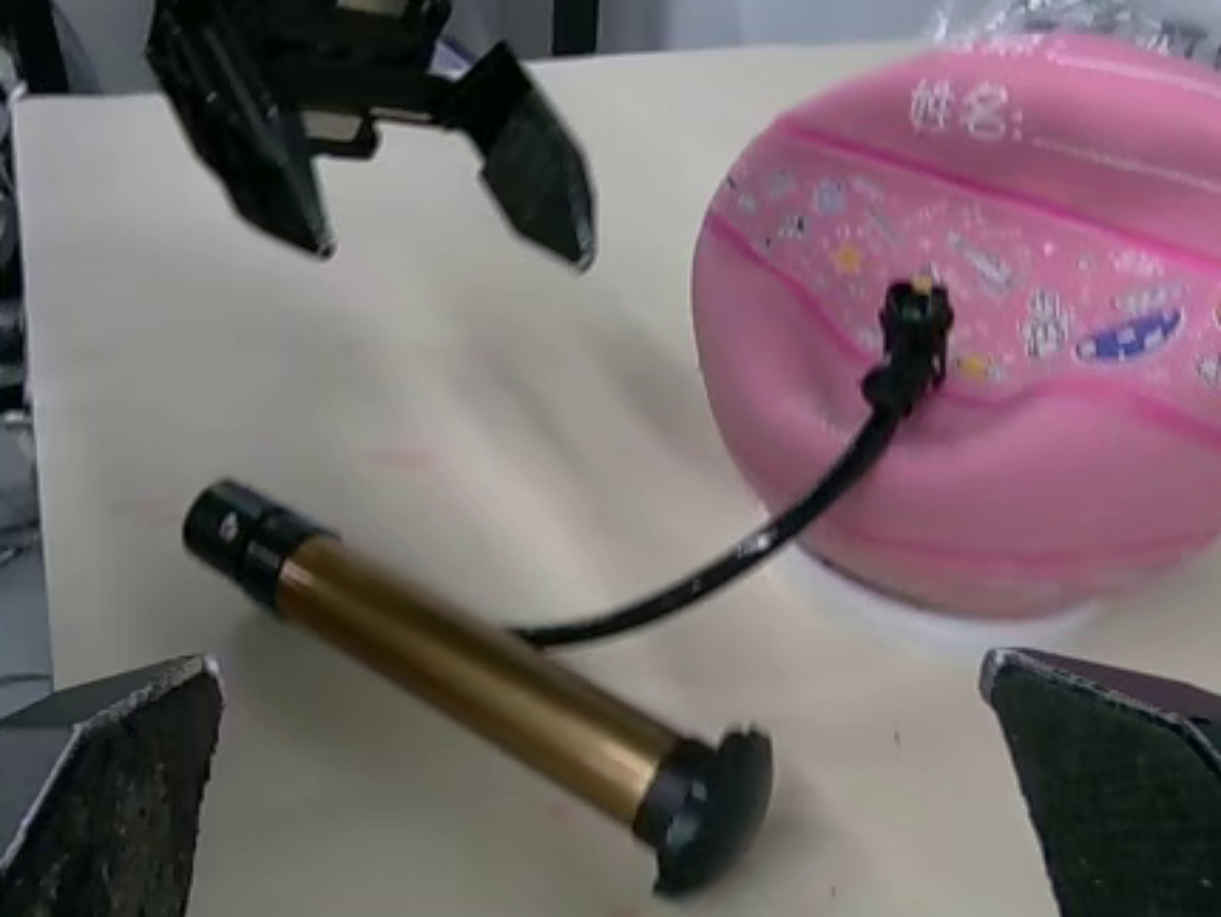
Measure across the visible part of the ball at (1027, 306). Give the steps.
True span: about 16.1 cm
Endpoints: (925, 51), (1137, 581)
Apparent span = sqrt((1137 - 925)^2 + (581 - 51)^2) = 571 px
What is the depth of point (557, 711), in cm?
26.9
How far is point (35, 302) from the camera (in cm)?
50.5
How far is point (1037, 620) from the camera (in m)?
0.336
